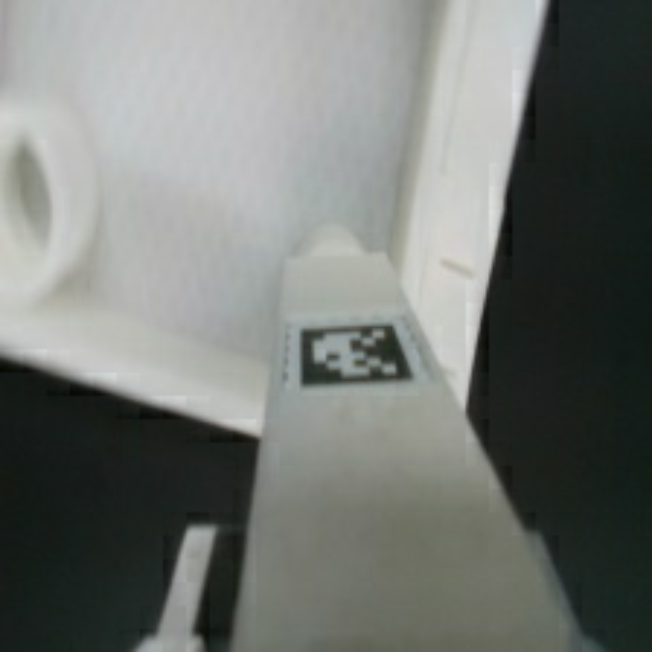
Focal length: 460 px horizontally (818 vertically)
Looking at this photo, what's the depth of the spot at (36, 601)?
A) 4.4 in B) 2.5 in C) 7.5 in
C
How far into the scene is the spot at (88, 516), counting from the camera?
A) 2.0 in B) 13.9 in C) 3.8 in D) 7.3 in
D
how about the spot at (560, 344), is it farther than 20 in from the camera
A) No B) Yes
A
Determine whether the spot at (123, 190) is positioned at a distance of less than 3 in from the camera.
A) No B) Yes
A
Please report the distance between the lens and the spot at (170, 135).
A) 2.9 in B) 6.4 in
B
